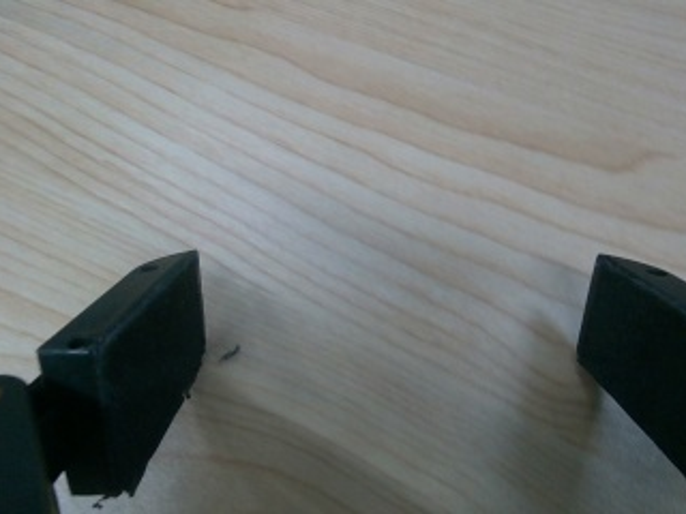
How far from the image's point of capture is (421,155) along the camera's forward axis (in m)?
0.131

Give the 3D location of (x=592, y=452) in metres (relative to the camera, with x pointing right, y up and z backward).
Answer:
(0.052, -0.041, -0.096)

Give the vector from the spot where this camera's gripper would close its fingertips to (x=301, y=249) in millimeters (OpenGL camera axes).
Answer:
(-20, 8, -5)

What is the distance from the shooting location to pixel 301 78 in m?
0.143

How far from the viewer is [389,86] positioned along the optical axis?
0.142 metres

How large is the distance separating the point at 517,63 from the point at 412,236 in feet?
0.240

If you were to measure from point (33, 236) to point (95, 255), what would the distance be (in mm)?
18

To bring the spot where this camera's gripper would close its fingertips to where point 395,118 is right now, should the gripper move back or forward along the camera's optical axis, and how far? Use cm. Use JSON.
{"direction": "forward", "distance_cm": 2.4}

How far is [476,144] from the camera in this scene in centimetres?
13.2

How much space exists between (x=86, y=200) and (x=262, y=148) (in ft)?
0.159

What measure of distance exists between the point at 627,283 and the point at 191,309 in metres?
0.077

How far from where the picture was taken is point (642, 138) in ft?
0.438

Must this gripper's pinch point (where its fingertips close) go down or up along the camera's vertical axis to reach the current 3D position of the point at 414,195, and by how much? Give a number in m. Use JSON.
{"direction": "up", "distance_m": 0.023}

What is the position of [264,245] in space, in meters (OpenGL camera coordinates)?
(-0.020, 0.003, -0.118)

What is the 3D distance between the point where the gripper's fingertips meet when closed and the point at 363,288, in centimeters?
0.4

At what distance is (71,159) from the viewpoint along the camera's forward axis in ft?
0.424

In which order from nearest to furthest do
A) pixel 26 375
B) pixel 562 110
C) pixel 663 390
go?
1. pixel 663 390
2. pixel 26 375
3. pixel 562 110

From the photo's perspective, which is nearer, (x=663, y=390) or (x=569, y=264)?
(x=663, y=390)

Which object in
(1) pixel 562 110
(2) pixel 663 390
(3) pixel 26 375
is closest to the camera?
(2) pixel 663 390

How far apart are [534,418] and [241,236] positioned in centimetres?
8.0

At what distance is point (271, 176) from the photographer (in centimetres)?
12.7

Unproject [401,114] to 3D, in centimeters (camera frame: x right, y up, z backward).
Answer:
(1.7, 4.2, -13.7)

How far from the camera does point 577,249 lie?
0.385 ft

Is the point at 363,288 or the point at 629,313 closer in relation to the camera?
the point at 629,313

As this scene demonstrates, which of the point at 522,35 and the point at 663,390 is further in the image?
the point at 522,35

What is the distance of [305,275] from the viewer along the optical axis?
0.374ft

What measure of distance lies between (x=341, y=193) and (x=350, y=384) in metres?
0.050
